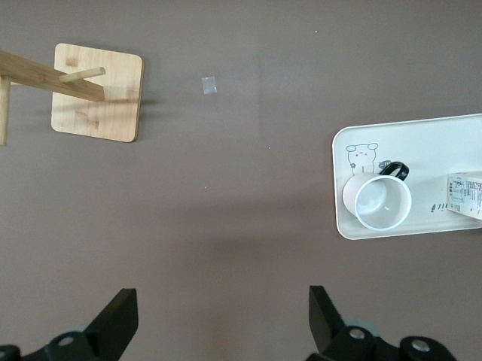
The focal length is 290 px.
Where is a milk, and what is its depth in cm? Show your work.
Pixel: (465, 193)
Edge pixels: (464, 172), (464, 214)
Size in the image = 214 − 172 = 42 px
Actual size ≈ 7.7 cm
Distance = focal length × actual size / size in the image = 290 × 7.7 / 42 = 53.2 cm
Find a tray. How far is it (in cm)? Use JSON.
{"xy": [437, 143], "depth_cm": 54.8}
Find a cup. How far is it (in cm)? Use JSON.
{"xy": [381, 203], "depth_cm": 56.8}
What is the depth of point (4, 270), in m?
0.60
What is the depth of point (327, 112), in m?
0.55
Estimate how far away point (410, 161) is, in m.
0.56
